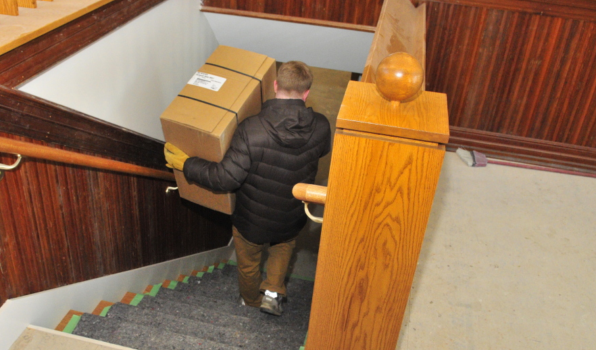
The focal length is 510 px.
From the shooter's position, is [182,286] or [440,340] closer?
[440,340]

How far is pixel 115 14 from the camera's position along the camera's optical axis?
6.96 feet

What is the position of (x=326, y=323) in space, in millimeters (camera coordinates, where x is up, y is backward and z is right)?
(-331, -1143, 64)

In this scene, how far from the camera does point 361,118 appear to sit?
3.00 feet

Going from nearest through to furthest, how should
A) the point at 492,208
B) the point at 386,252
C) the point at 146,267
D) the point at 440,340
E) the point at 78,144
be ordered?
the point at 386,252
the point at 440,340
the point at 78,144
the point at 492,208
the point at 146,267

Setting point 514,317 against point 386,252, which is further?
point 514,317

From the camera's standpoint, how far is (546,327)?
5.69ft

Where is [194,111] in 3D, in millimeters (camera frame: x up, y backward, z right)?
(287, -2301, -470)

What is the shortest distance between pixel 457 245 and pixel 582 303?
469mm

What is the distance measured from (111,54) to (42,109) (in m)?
0.57

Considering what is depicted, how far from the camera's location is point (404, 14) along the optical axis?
2282mm

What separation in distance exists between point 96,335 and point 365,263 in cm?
136

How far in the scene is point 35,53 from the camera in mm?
1642

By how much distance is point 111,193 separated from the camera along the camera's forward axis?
2.29 metres

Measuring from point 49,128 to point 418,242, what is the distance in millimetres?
1351

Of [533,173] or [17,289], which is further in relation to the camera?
[533,173]

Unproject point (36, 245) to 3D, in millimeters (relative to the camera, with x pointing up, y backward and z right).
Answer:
(-249, -1790, -925)

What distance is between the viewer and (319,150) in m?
2.40

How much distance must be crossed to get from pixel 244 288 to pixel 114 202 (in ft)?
3.04

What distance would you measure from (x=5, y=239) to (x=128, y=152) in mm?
815

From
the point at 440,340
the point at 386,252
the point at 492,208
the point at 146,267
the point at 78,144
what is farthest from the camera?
the point at 146,267

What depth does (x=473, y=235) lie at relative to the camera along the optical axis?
2.13 meters

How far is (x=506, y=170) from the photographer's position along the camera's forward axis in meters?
2.69
